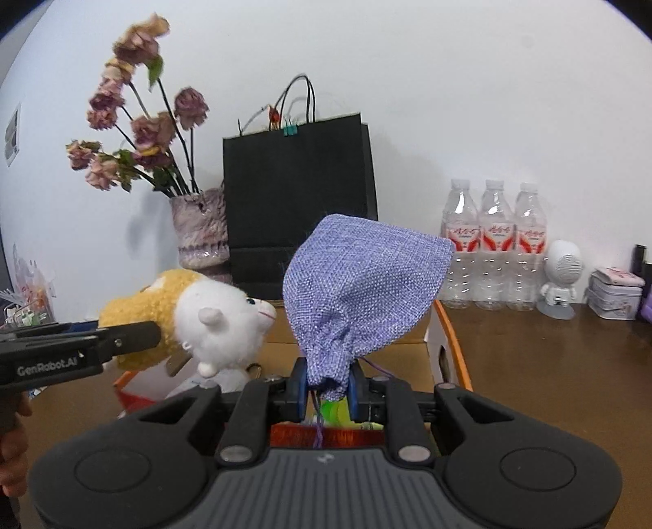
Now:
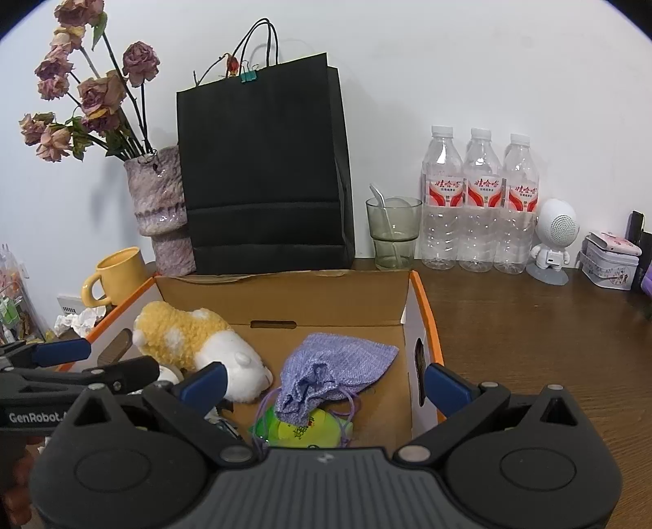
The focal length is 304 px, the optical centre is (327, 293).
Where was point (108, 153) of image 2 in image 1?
[155, 188]
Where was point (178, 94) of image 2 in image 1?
[224, 140]
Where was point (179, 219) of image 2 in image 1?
[221, 255]
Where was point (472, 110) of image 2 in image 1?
[486, 162]
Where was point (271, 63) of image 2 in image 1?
[310, 119]
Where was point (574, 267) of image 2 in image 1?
[581, 302]
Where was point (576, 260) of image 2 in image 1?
[583, 296]
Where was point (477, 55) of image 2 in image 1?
[490, 110]
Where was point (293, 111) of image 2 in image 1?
[331, 164]
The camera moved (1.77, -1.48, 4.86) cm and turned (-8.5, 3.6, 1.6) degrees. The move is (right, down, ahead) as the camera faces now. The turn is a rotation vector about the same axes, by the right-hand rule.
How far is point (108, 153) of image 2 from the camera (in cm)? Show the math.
Match in image 1: (155, 188)
Lens distortion: too large to triangulate
Depth by eye ≈ 38.6 cm
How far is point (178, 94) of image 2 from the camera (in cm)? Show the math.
Match in image 1: (224, 140)
Lens distortion: too large to triangulate
Depth by eye ≈ 35.2 cm
